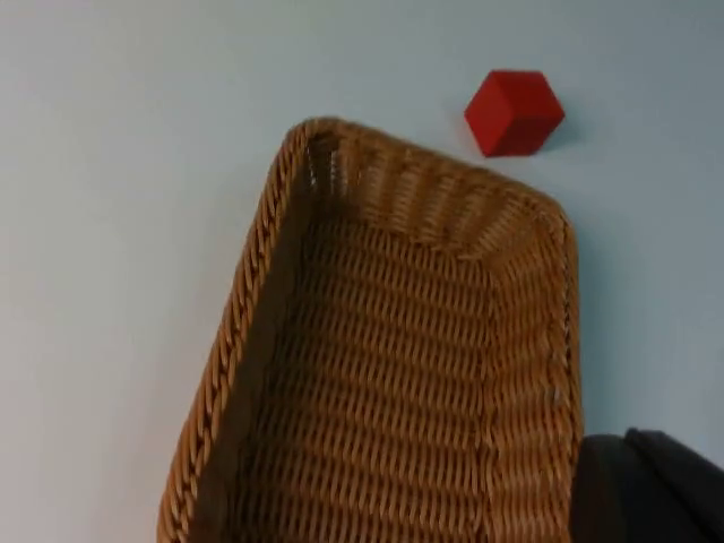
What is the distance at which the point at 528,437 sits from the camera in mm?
385

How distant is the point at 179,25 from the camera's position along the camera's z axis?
1.767 ft

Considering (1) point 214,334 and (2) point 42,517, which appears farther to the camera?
(1) point 214,334

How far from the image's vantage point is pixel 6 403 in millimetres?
347

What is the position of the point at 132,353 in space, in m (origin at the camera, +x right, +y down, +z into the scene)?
(-0.128, 0.038, 0.381)

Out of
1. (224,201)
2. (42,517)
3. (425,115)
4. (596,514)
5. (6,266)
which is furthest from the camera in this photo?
(425,115)

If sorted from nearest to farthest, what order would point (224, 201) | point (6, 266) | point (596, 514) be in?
point (596, 514) < point (6, 266) < point (224, 201)

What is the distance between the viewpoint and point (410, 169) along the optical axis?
0.44 m

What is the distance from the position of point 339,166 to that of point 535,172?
0.651 ft

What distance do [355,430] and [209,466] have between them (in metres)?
0.11

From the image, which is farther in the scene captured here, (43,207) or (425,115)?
(425,115)

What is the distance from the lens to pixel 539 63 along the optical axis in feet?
2.12

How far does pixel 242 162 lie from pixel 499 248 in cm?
18.6

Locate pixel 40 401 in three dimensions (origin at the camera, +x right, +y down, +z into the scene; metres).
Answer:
(-0.165, 0.059, 0.353)

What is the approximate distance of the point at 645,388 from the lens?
18.63 inches

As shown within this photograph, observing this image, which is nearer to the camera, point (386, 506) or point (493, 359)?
point (386, 506)

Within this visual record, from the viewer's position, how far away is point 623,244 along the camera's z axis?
545 millimetres

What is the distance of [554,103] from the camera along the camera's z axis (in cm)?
53.3

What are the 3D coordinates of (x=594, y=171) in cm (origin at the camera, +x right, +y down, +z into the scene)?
(19.1, -9.4, 58.4)

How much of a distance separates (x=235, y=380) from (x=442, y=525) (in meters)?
0.14

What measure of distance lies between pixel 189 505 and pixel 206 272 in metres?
0.17

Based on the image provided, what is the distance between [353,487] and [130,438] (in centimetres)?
11.8

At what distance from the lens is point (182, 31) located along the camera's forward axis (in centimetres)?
53.6
